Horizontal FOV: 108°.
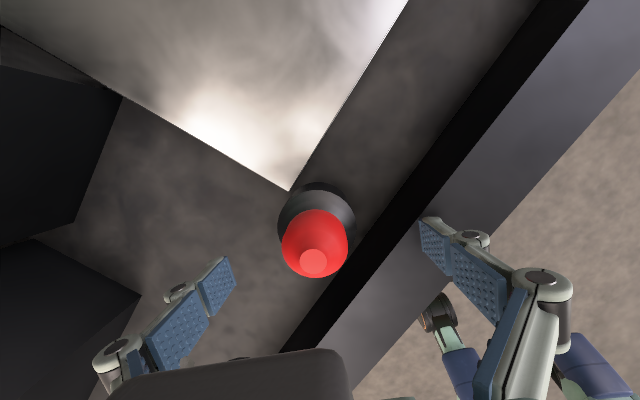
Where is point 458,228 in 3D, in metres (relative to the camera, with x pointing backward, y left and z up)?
(-0.161, -0.096, -0.020)

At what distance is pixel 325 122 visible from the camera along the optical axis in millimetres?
195

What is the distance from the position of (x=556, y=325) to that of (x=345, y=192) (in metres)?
0.160

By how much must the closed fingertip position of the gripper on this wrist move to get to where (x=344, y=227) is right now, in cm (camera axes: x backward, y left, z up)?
(-0.8, -1.6, 1.8)

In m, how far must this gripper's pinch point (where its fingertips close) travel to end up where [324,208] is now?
0.032

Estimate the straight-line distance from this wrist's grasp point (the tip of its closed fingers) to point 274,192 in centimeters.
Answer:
8.2

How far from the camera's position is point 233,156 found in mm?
198

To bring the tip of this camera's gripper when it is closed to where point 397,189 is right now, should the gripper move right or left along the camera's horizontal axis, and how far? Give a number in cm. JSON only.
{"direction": "right", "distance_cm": 7.0}

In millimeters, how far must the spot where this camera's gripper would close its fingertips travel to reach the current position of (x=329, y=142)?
98

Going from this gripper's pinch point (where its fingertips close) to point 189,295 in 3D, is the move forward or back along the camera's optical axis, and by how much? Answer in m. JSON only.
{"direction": "back", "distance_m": 0.041}

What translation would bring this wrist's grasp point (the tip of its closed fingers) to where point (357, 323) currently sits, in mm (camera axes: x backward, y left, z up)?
(-13, -27, -58)

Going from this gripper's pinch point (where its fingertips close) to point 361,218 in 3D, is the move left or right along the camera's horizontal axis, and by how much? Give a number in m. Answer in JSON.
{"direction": "right", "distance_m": 0.038}

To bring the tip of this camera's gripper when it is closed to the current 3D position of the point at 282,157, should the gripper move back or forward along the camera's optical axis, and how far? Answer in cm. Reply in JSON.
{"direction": "forward", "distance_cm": 3.3}

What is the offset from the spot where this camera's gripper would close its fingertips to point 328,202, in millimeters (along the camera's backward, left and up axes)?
(-7, -4, 36)

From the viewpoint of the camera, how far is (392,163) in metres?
0.211

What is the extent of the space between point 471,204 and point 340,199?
8.9cm

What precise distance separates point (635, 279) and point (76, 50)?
209.4cm

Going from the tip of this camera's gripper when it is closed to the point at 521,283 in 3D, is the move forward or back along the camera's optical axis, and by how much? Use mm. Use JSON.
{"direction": "back", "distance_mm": 85}

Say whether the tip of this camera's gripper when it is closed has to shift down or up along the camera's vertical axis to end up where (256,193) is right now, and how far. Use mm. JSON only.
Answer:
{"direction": "up", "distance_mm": 44}

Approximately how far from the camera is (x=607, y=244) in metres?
1.133
